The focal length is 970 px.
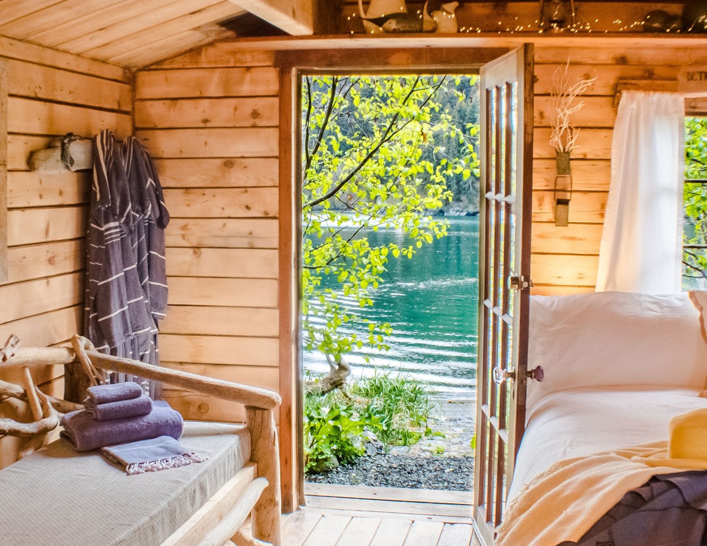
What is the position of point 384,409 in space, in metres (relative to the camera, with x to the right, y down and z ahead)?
(0.21, 0.91, 6.41)

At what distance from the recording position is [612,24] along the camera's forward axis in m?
4.14

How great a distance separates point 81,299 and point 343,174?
9.12 feet

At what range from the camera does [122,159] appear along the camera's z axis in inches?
158

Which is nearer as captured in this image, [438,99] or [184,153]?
[184,153]

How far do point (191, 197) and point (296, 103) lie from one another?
629 mm

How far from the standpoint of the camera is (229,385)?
363 centimetres

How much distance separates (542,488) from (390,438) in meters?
3.67

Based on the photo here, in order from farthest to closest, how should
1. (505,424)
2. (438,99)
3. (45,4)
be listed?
(438,99) → (505,424) → (45,4)

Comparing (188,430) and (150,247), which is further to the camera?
(150,247)

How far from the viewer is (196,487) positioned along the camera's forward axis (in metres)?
3.00

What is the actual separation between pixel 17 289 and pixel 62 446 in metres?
0.59

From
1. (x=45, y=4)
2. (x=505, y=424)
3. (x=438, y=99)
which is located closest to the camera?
(x=45, y=4)

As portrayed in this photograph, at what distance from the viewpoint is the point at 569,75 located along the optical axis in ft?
13.6

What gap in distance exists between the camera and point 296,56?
167 inches

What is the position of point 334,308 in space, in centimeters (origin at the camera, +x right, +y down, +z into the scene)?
(-12, 23, 626)

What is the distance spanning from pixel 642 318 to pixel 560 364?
14.5 inches

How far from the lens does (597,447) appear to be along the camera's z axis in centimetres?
276

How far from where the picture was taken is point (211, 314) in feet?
14.5

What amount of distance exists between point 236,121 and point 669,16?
185cm

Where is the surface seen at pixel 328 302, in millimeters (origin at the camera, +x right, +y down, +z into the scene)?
(-159, 192, 6255)

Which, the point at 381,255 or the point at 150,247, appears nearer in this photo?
the point at 150,247

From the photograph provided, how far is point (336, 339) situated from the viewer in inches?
249
